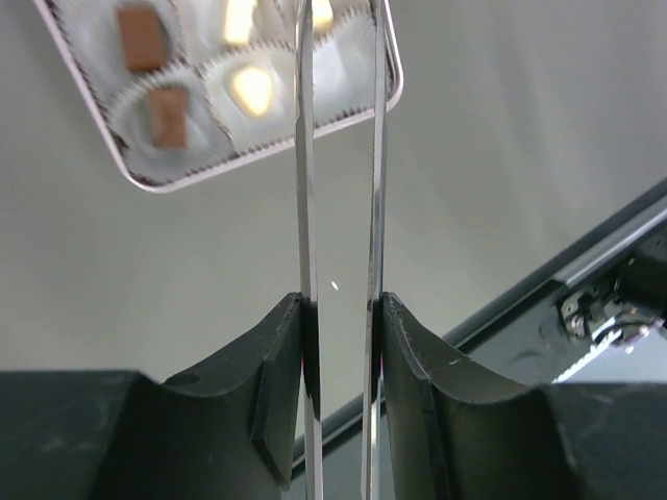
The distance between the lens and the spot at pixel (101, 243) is 0.279 m.
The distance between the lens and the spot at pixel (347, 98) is 0.291 m.
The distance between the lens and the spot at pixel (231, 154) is 0.255 m.
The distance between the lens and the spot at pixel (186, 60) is 0.238 m.
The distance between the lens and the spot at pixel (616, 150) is 0.422 m.
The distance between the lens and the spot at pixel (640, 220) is 0.464 m.
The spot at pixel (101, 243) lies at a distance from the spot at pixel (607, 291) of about 0.516 m.
